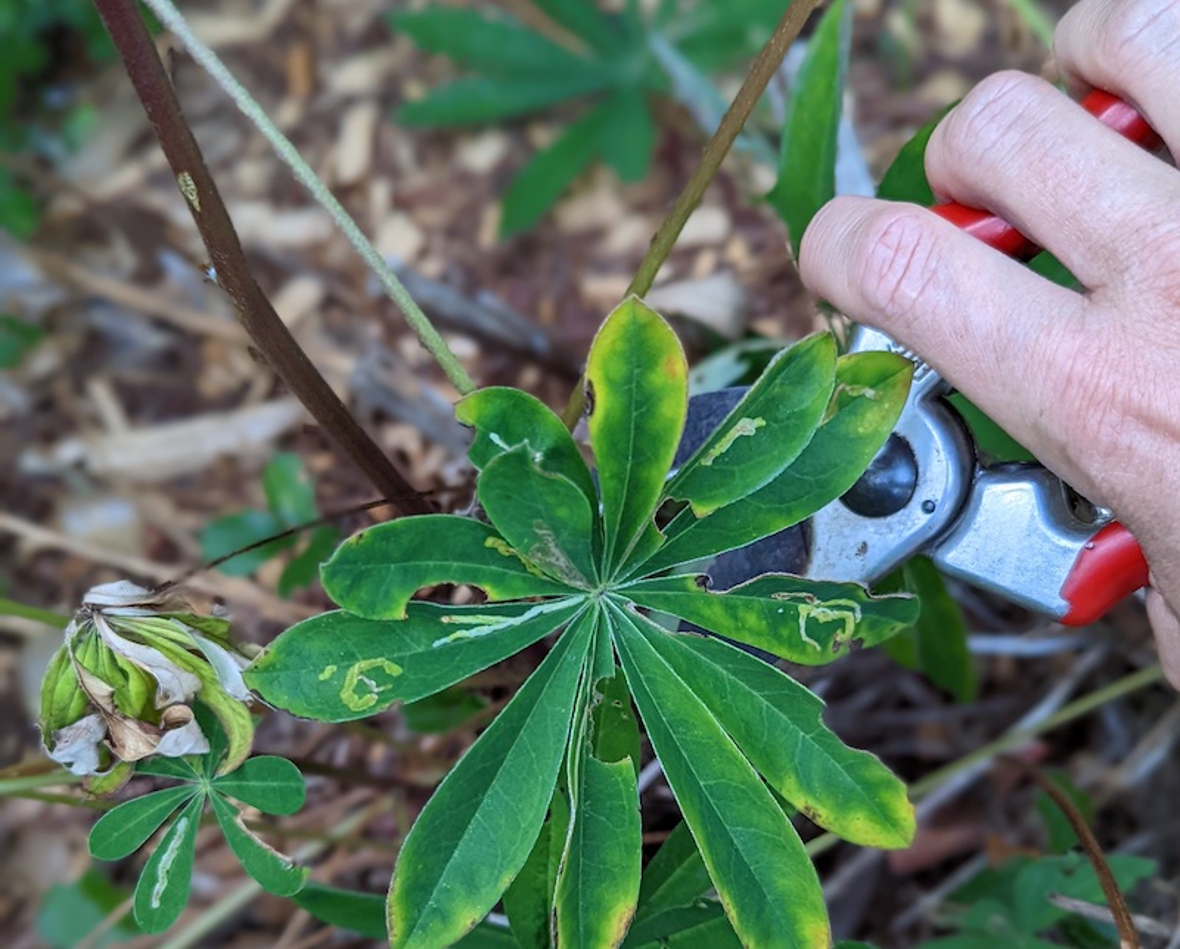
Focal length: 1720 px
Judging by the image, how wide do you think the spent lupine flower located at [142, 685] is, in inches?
approximately 1.4 in

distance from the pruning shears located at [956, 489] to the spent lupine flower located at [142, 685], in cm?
approximately 14.6 cm

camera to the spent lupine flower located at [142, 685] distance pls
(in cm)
approximately 27.2 cm

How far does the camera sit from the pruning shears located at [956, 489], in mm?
approximately 311 mm

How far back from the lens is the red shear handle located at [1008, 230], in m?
approximately 0.306 m

